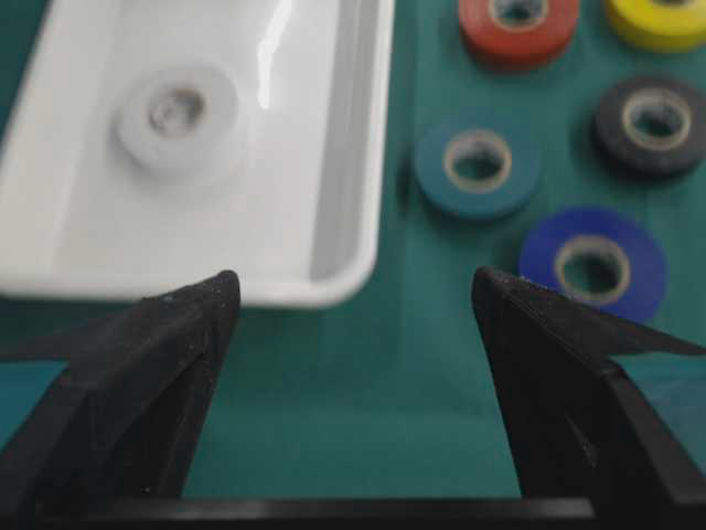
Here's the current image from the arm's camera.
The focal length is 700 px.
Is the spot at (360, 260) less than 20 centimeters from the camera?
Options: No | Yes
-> No
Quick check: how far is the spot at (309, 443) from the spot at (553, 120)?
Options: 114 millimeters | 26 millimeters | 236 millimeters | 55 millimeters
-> 236 millimeters
